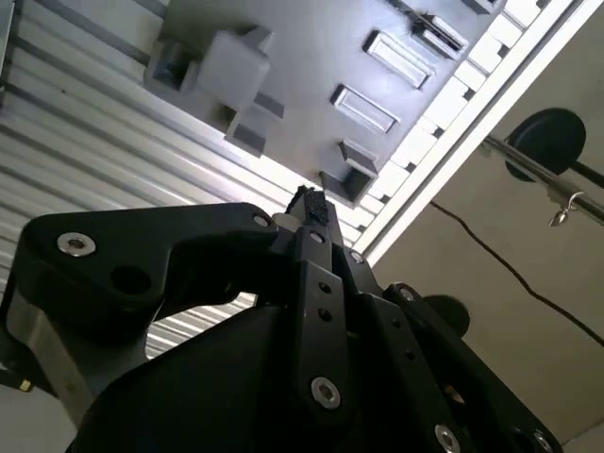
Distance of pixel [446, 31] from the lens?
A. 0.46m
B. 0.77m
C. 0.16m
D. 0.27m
D. 0.27m
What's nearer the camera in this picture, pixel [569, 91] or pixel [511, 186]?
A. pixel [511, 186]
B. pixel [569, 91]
B. pixel [569, 91]
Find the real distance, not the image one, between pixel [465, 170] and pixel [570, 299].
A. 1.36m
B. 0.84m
B. 0.84m
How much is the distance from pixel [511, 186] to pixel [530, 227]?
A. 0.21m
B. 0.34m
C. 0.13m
A. 0.21m
